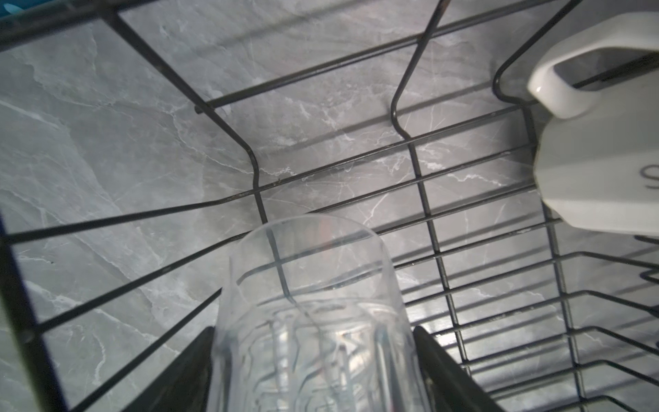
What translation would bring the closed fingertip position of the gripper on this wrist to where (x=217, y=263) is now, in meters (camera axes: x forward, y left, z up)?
(0.081, 0.077, 0.010)

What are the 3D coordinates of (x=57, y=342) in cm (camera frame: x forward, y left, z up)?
(17.8, 20.2, -9.8)

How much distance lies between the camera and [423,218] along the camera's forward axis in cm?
17.4

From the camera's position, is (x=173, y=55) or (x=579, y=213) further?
(x=173, y=55)

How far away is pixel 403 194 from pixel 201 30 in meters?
0.186

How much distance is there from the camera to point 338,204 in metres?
0.174

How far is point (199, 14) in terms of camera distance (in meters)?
0.167

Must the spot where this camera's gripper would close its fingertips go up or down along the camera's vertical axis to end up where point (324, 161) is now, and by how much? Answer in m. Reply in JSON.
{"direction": "up", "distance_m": 0.083}

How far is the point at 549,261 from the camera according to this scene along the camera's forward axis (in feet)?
0.584

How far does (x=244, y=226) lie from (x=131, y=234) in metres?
0.085

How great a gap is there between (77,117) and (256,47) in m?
0.141

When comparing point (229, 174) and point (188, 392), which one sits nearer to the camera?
point (188, 392)

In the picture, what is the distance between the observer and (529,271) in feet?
0.586

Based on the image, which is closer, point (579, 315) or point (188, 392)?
point (188, 392)

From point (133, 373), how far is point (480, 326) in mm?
275

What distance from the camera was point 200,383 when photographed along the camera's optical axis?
76 millimetres

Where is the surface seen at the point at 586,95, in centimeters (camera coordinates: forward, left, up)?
(12.3, -14.3, 5.6)

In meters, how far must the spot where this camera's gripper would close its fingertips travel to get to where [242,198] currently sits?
0.113

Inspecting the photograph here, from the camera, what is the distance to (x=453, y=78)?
0.170 m

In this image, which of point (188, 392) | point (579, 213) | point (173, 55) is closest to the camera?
point (188, 392)

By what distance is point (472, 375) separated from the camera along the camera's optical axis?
0.605ft

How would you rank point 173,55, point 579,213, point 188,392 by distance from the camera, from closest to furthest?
point 188,392
point 579,213
point 173,55

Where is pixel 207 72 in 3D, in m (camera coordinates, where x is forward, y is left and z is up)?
(0.169, 0.081, 0.093)

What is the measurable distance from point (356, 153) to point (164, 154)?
0.470 ft

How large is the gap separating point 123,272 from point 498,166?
0.295 metres

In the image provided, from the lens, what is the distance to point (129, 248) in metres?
0.175

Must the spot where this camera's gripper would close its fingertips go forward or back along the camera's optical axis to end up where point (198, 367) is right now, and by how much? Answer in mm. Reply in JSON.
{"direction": "back", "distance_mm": 19}
